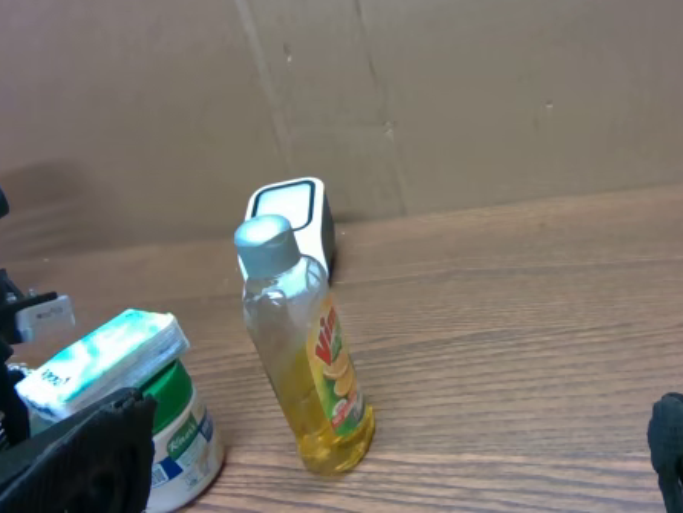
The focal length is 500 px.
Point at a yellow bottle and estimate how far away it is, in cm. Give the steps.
Pixel: (290, 314)
Edges: (260, 358), (340, 330)
Size in the image = √((340 − 260)² + (358 − 330)²) = 85 px
True size ≈ 4.7 cm
Distance from the camera = focal length × true size / size in the image = 500 × 4.7 / 85 = 27.6 cm
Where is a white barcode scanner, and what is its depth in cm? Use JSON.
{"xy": [293, 198], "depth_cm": 54.6}
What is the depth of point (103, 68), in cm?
64.4
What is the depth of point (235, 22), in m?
0.579
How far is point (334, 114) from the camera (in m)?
0.607
